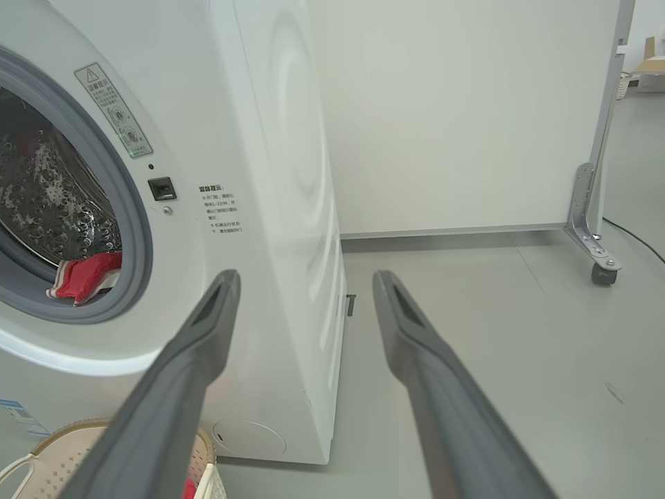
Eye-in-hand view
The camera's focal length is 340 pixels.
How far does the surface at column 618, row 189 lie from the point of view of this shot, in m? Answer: Roughly 1.211 m from the viewpoint.
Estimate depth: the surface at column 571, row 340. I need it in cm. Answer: The surface at column 571, row 340 sits about 67.2 cm away.
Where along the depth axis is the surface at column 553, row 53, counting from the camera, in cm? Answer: Looks like 74.0 cm.
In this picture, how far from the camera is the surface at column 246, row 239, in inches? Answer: The surface at column 246, row 239 sits about 11.4 in away.
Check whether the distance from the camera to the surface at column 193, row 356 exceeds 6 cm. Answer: Yes.
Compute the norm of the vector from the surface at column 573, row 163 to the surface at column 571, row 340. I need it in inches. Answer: The distance is about 16.4 in.
